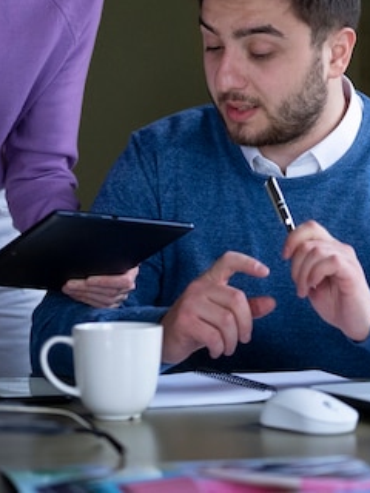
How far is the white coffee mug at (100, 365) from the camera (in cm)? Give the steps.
Edge pixels: (40, 366), (160, 366)
Real size ≈ 11.5 cm
Size in pixels = 160 − 40 = 120 px
Focal length ≈ 2330 px
Depth = focal length × real size ÷ size in pixels = 2330 × 11.5 ÷ 120 = 223.3 cm
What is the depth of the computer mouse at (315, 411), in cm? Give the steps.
Edge pixels: (263, 405), (358, 418)
Real size ≈ 9.0 cm
Size in pixels = √((358 − 263)² + (418 − 405)²) = 96 px
Depth = focal length × real size ÷ size in pixels = 2330 × 9.0 ÷ 96 = 218.4 cm
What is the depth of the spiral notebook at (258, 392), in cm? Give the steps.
Edge pixels: (155, 392), (341, 382)
Real size ≈ 19.5 cm
Size in pixels = √((341 − 155)² + (392 − 382)²) = 186 px
Depth = focal length × real size ÷ size in pixels = 2330 × 19.5 ÷ 186 = 244.3 cm
